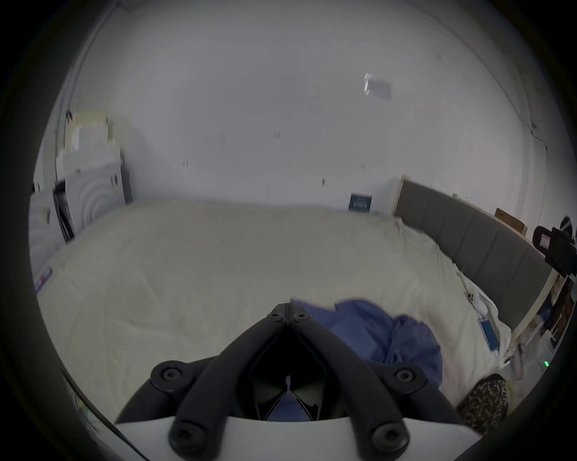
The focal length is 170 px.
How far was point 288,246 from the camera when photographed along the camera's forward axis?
2.053 feet

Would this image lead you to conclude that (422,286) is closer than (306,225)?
Yes

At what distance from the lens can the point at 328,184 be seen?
1.129m

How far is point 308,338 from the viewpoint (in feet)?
0.231

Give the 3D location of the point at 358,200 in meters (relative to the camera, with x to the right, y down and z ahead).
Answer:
(0.514, -0.227, 1.186)

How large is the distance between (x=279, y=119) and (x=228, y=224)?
73.3cm

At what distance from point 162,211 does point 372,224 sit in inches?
47.46

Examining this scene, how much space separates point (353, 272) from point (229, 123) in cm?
110.1

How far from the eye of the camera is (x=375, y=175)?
43.49 inches

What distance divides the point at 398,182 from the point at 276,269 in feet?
3.852

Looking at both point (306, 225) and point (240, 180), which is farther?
point (240, 180)

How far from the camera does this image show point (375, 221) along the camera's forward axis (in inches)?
38.75

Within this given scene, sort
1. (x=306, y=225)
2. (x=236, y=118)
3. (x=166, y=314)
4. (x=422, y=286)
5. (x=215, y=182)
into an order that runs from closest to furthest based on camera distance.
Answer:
(x=166, y=314) < (x=422, y=286) < (x=306, y=225) < (x=236, y=118) < (x=215, y=182)

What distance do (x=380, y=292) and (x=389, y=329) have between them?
136mm

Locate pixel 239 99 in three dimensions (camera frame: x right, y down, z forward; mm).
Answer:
(-315, -848, 848)

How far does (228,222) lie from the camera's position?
0.750 m

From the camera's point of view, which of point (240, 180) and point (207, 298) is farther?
point (240, 180)

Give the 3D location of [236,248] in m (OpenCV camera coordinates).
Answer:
(-0.183, 0.060, 0.575)

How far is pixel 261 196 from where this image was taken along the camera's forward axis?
44.86 inches

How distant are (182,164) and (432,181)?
2048 mm

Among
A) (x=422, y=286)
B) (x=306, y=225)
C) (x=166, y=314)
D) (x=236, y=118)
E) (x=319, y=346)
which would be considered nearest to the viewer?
(x=319, y=346)

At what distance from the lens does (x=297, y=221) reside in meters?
0.855

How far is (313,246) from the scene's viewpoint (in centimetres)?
64.4
